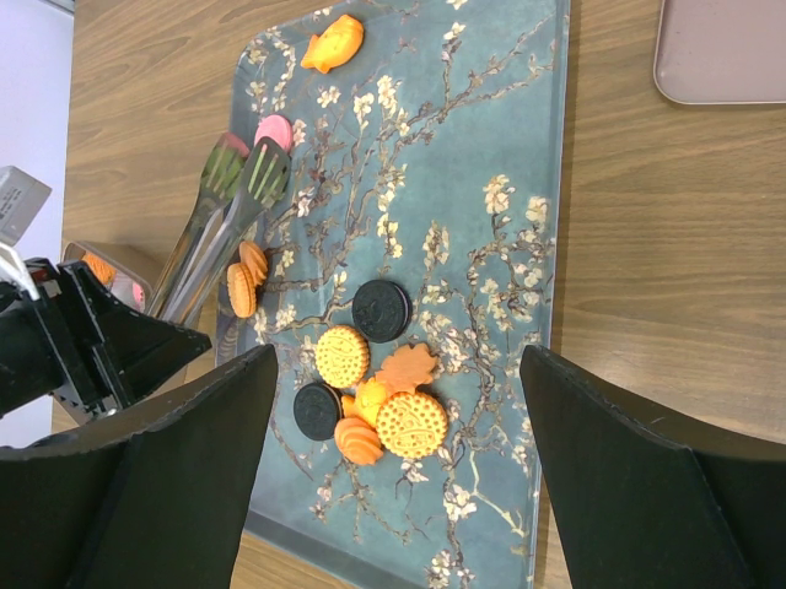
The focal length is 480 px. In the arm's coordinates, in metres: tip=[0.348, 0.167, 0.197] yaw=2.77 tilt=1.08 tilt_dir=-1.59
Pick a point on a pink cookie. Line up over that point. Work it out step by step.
Pink cookie: at (272, 129)
Where the gripper would land: (554, 344)
Offset right in the picture ≈ -0.235 m
Offset up in the picture ≈ 0.189 m
Picture right, in the arm's axes = (cos(yaw), sin(yaw)) = (cos(2.77), sin(2.77)) = (-0.932, 0.363)
Picture up, in the arm's axes = (-sin(yaw), cos(yaw)) = (-0.363, -0.932)
Move = offset right · picture right + offset up · picture up = -0.235 · (-0.932, 0.363) + 0.189 · (-0.363, -0.932) = (0.150, -0.261) m
Goal = tip + move = (0.348, 0.167) + (0.150, -0.261) = (0.498, -0.094) m
Distance to move = √(0.150² + (-0.261)²) = 0.301 m
Already lined up (within 0.02 m)? 0.301 ≥ 0.02, so no
